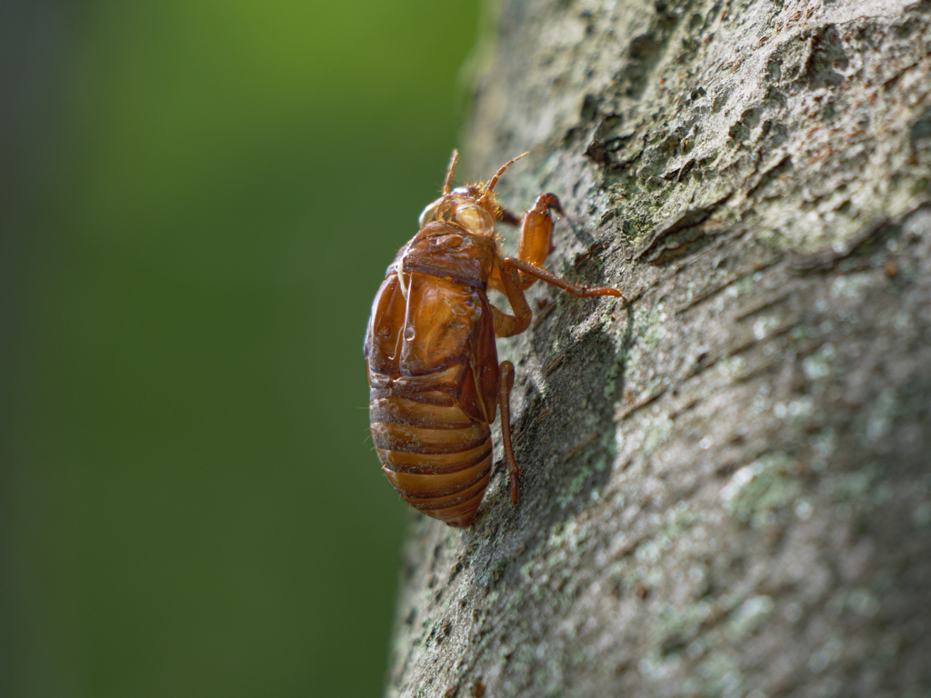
More than 0.05 m between the camera and the glossy brown shell at (435, 373)? Return a boolean.
Answer: True
How far from the camera would you say the surface at (848, 349) is? Tell me briefly.
Answer: Maybe 0.047 m.
how far away is the surface at (475, 342) from the camera in this shot
Tell me briefly.
Answer: The surface at (475, 342) sits about 0.077 m away.
Please report the distance between the lens and the surface at (474, 425). Tell me briefly.
Answer: About 0.074 m.
Depth estimate for the surface at (800, 423), please. Tell me briefly.
Answer: The camera is 0.046 m from the surface at (800, 423).
